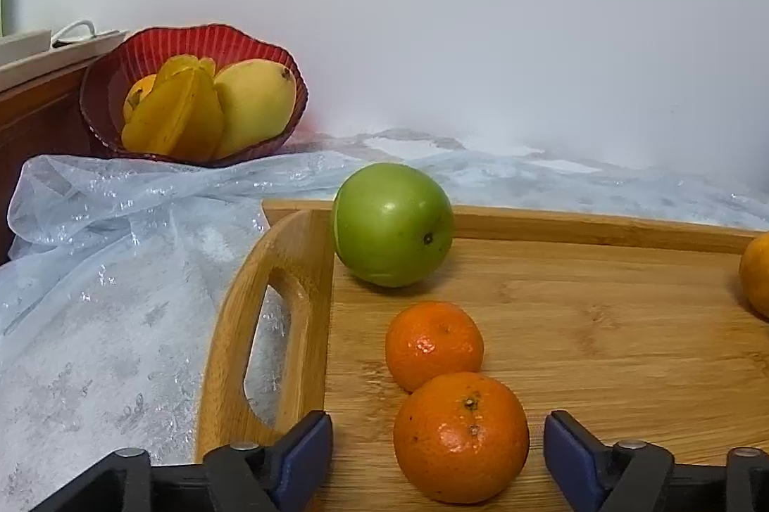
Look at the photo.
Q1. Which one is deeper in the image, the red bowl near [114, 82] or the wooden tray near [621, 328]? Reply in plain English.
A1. The red bowl, by depth.

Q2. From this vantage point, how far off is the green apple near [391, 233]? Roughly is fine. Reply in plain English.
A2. I'd estimate 227 millimetres.

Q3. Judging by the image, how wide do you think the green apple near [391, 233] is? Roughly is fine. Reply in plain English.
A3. Roughly 57 millimetres.

